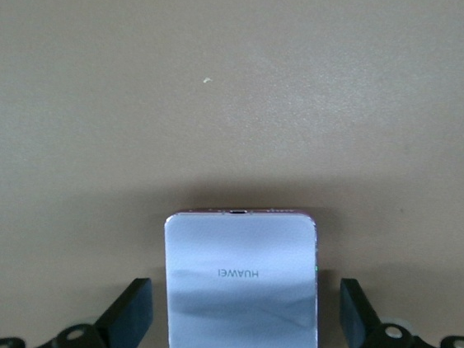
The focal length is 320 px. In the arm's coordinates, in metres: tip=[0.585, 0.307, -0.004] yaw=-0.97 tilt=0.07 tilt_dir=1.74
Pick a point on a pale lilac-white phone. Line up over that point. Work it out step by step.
Pale lilac-white phone: pixel (241, 286)
Where the gripper would land: (246, 286)
Offset right in the image ≈ -0.001 m
Offset up in the image ≈ 0.004 m
Image right, in the arm's axes = (cos(yaw), sin(yaw)) = (cos(-0.97), sin(-0.97)) = (0.565, -0.825)
Image up, in the arm's axes = (-sin(yaw), cos(yaw)) = (0.825, 0.565)
Move = offset right × image right + offset up × image up = -0.001 × (0.565, -0.825) + 0.004 × (0.825, 0.565) = (0.003, 0.003) m
New position = tip + move = (0.585, 0.307) + (0.003, 0.003) = (0.588, 0.310) m
Distance to move = √(0.003² + 0.003²) = 0.004 m
Lined up already (within 0.02 m)? 0.004 < 0.02, so yes
